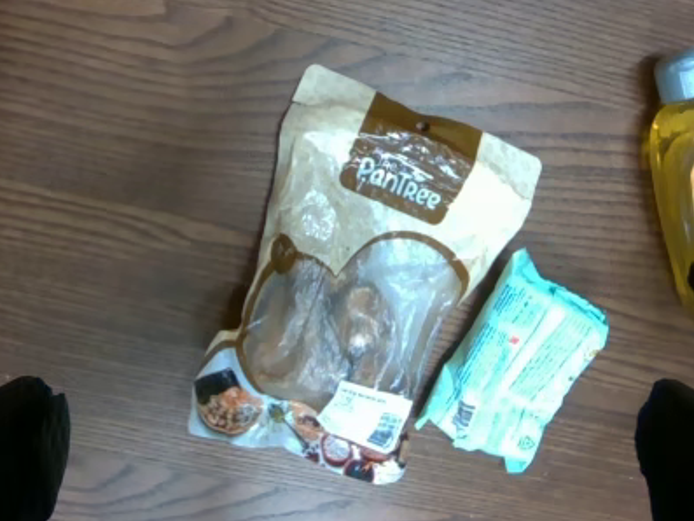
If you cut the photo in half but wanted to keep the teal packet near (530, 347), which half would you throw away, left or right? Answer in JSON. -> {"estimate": "left"}
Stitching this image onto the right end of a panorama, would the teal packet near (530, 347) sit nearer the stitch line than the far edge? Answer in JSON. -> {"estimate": "no"}
